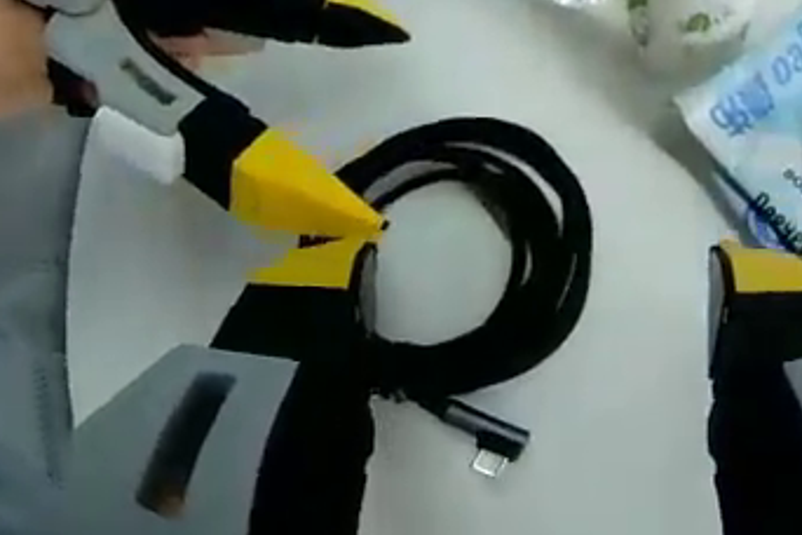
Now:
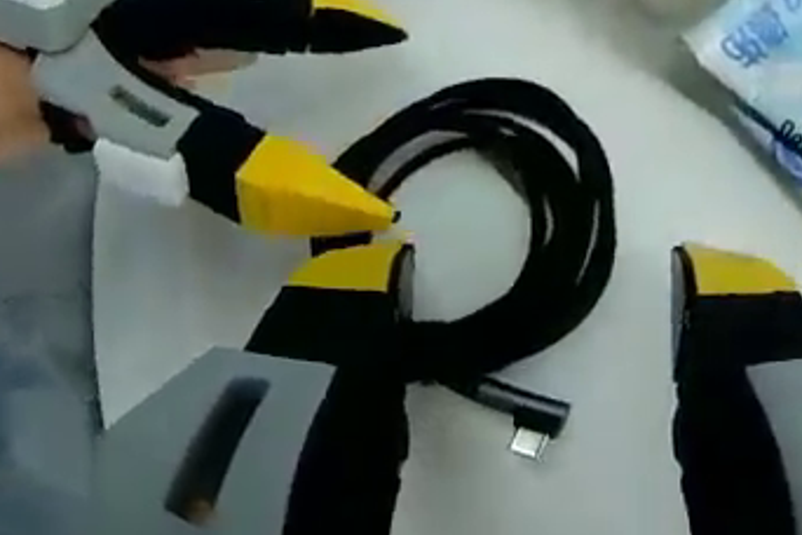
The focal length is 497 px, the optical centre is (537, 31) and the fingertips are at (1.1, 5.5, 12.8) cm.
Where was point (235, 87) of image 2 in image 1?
[241, 74]
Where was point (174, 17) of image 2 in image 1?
out of view
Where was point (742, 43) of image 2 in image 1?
[730, 112]
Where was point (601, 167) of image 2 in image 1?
[583, 217]
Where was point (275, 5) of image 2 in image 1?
out of view
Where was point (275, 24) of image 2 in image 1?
[287, 13]
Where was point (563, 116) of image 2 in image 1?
[552, 162]
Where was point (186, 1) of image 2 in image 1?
out of view
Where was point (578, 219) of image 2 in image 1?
[555, 267]
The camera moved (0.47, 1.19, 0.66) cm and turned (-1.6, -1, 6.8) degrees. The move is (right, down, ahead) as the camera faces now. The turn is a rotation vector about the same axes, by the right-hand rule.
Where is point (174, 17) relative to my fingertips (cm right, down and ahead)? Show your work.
In image 1: out of view, so can't triangulate
Depth by eye ≈ 16.1 cm
Right of the camera ≈ -14.6 cm
Down from the camera ≈ -0.6 cm
Offset = (right, down, depth) - fingertips = (-14.6, -0.6, 16.1) - (1.1, 5.5, 12.8) = (-15.7, -6.1, 3.3) cm
If I closed now, would that point be between the fingertips? no
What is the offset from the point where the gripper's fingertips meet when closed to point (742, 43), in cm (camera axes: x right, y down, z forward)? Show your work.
In image 1: (730, 112)
Lens distortion: too large to triangulate
Depth by eye ≈ 16.1 cm
Right of the camera ≈ 7.1 cm
Down from the camera ≈ 0.4 cm
Offset = (right, down, depth) - fingertips = (7.1, 0.4, 16.1) - (1.1, 5.5, 12.8) = (6.0, -5.1, 3.3) cm
If I closed now, would that point be between the fingertips? no
